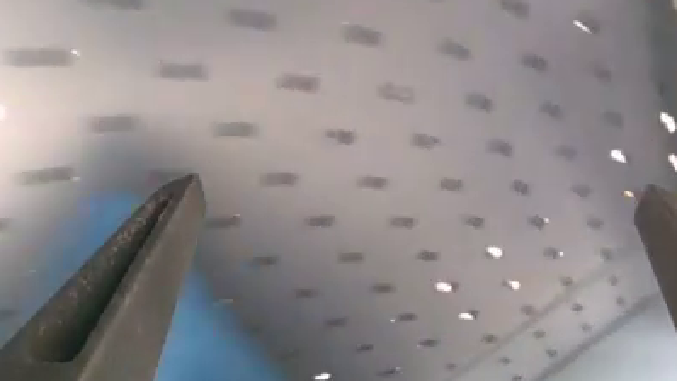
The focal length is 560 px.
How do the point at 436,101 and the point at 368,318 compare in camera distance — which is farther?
the point at 368,318

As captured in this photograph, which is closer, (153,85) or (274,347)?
(153,85)

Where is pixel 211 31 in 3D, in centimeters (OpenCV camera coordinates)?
(-3.6, -4.5, 16.6)

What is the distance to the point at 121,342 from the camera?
8.6 cm

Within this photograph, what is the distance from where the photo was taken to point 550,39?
0.674 ft

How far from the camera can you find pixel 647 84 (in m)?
0.233

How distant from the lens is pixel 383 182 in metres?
0.213

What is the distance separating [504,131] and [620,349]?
0.168m

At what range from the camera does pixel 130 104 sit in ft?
0.554

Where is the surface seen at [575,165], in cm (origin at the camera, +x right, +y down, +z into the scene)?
(10.5, -1.1, 24.2)

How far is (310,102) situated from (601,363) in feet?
0.764

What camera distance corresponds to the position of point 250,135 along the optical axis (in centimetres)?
18.6

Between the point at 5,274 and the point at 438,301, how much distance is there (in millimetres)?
173

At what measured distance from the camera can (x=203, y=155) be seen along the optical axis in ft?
0.603

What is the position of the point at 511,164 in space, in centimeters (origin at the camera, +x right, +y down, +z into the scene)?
(7.2, -1.1, 23.0)

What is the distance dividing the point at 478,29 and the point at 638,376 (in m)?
0.215

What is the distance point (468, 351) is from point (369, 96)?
15.9 cm

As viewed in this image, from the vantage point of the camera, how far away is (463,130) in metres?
0.213

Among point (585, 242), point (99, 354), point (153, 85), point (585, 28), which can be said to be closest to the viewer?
point (99, 354)

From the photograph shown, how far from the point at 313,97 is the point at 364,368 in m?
0.141

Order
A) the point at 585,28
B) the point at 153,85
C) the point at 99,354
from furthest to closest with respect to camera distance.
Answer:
the point at 585,28 → the point at 153,85 → the point at 99,354

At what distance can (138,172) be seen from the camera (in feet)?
0.587

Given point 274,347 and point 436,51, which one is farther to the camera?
point 274,347
